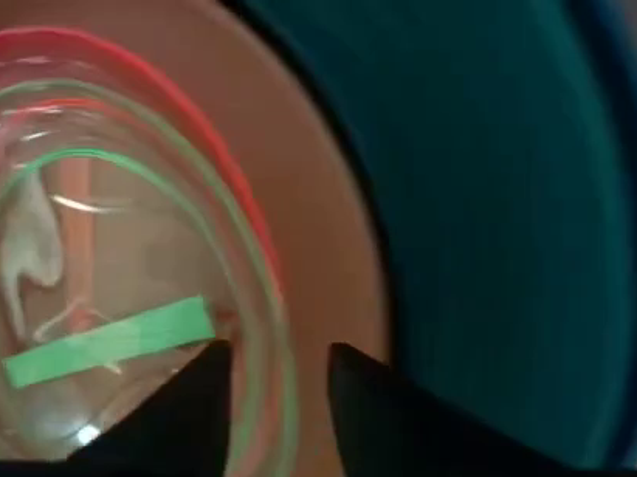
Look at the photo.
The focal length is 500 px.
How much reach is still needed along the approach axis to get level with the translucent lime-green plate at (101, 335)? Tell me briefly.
That'd be 0.051 m.

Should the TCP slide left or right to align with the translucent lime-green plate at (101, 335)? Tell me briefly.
Left, as far as I can tell.

